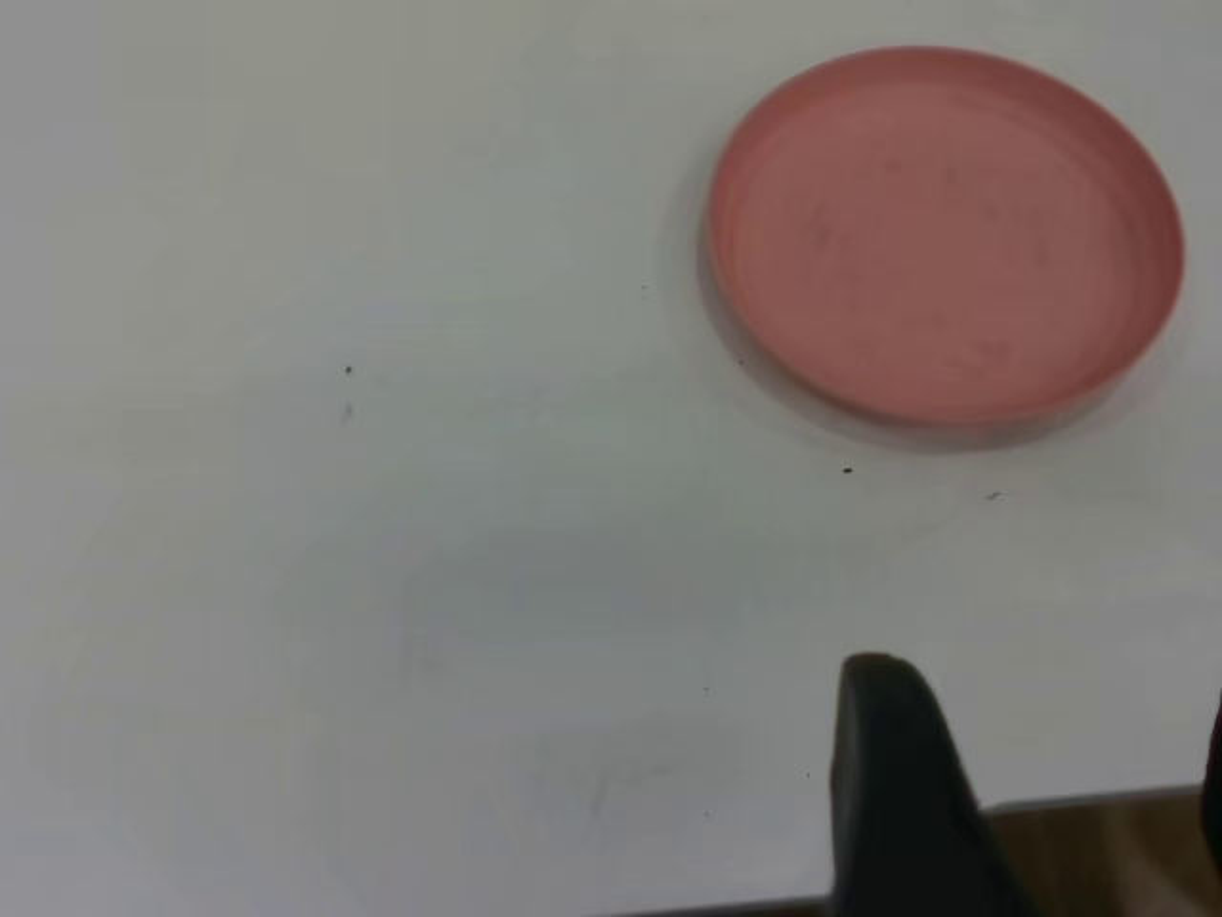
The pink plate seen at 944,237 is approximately 20 cm in width.
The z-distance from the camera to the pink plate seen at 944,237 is 52 cm.
